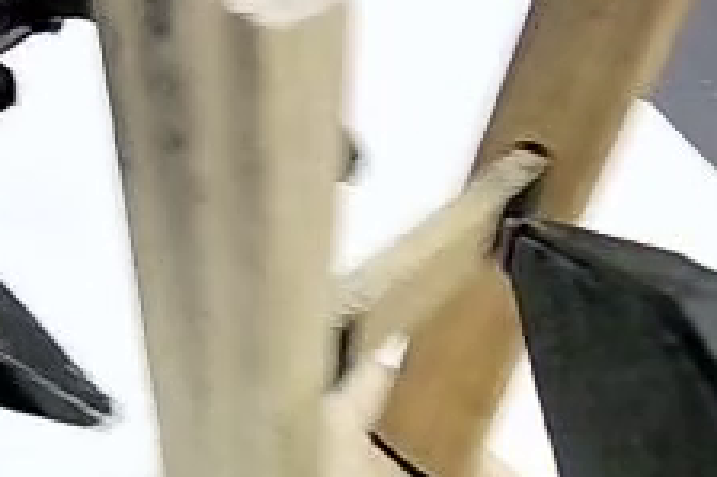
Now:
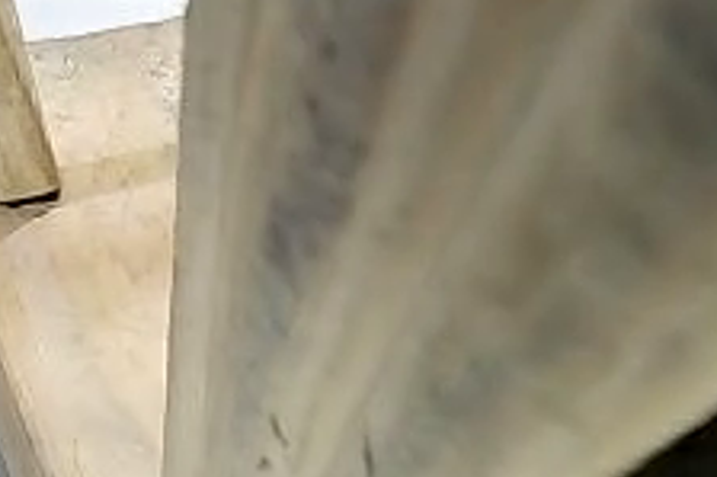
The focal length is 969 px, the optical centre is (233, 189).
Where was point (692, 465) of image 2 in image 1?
on the gripper
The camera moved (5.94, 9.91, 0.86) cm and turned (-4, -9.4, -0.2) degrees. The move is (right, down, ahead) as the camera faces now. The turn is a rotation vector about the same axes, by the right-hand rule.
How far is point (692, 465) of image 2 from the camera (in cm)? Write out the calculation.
In image 1: it moves with the camera, so can't triangulate
Depth by eye ≈ 7.0 cm
